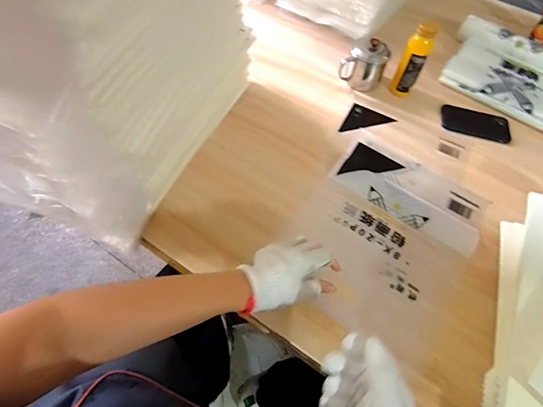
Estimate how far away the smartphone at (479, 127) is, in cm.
79.3
